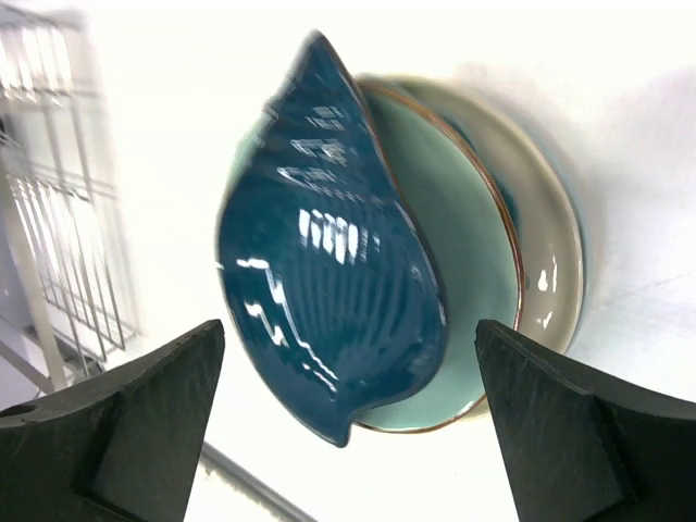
Input: Versus the pale green plate seen at (468,250), is the teal shell-shaped plate seen at (327,240) further right or further left in the image?
Output: Left
Input: Based on the image, should the gripper go right or left to line up with the cream plate seen at (549,262)?
Output: Right
Input: Picture the gripper moving 20 mm forward the way it points: would its fingertips end up past the cream plate seen at (549,262)? Write 1 for yes and 0 for no.
Output: 0
